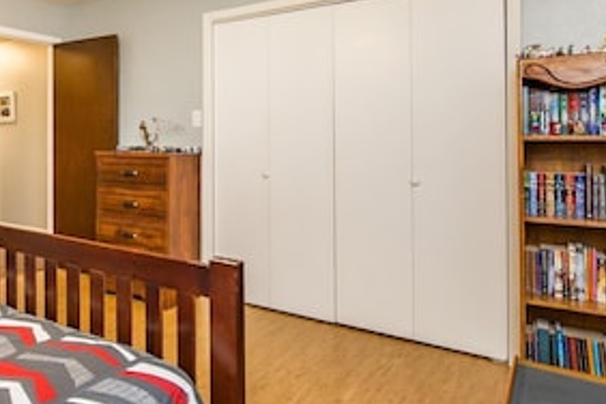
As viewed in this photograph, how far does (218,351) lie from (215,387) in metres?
0.11

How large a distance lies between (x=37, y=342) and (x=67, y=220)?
3071 mm

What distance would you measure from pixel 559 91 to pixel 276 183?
1.67 meters

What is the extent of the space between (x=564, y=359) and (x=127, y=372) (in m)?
2.12

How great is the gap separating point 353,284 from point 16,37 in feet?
10.7

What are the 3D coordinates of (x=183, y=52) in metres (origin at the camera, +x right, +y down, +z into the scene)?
(-0.94, -1.17, 3.65)

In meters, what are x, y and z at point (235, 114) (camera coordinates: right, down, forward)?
(-0.52, -0.65, 3.54)

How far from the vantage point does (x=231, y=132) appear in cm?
357

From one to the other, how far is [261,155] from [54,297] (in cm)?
196

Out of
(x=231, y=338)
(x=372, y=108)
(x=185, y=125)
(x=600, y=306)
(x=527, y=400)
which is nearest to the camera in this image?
(x=231, y=338)

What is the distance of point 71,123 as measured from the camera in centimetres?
405

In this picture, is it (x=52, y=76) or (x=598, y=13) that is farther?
(x=52, y=76)

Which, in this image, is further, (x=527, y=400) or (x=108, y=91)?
(x=108, y=91)

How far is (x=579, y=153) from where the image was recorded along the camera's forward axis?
109 inches

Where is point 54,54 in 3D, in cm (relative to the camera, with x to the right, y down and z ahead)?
(-229, -135, 405)

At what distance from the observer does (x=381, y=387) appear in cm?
272

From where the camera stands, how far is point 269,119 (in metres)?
3.44

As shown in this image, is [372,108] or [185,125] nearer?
[372,108]

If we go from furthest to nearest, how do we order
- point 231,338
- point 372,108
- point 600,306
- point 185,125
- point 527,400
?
point 185,125 > point 372,108 > point 600,306 > point 527,400 > point 231,338

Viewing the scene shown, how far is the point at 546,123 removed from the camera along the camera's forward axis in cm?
260

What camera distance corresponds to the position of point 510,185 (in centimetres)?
293

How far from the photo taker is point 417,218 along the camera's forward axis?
316 cm

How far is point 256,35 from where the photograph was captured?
11.1 ft
